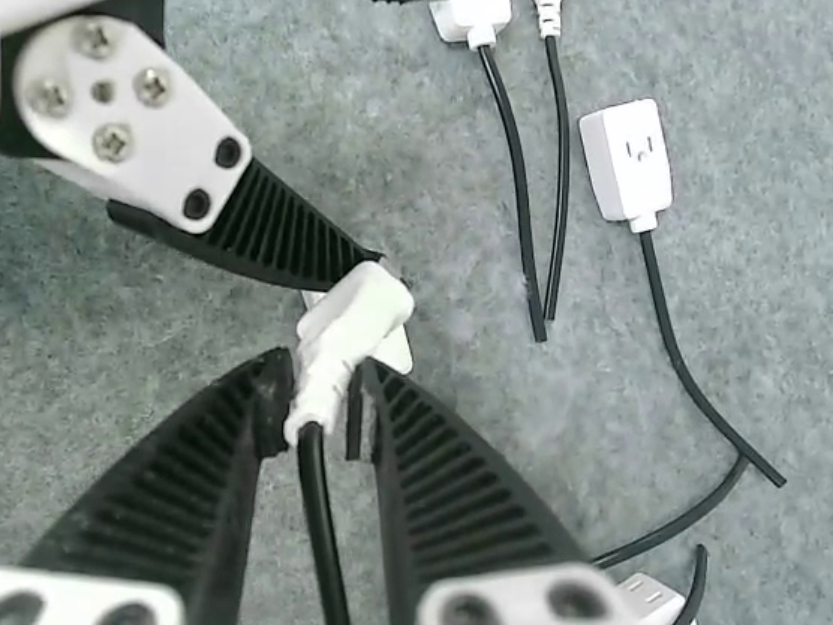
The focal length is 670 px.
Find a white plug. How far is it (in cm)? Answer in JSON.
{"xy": [621, 137], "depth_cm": 28.8}
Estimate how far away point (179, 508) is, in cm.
9.0
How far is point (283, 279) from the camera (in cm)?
17.0
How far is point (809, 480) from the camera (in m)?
0.32
